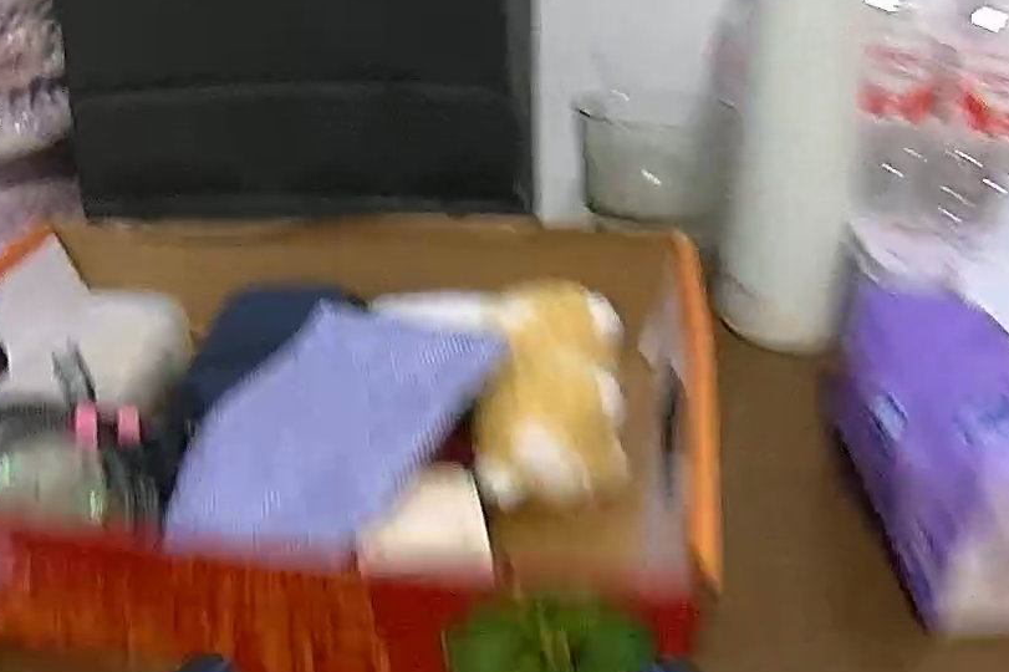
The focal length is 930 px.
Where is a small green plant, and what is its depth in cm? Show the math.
Pixel: (554, 658)
Edge pixels: (447, 656), (657, 656)
Apparent size = 657 - 447 = 210 px
Actual size ~ 5.8 cm
Distance = focal length * actual size / apparent size = 930 * 5.8 / 210 = 25.7 cm
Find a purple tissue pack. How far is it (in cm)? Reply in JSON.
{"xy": [989, 478], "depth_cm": 25.6}
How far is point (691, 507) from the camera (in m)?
0.246
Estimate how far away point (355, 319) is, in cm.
37.4
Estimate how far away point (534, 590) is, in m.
0.232
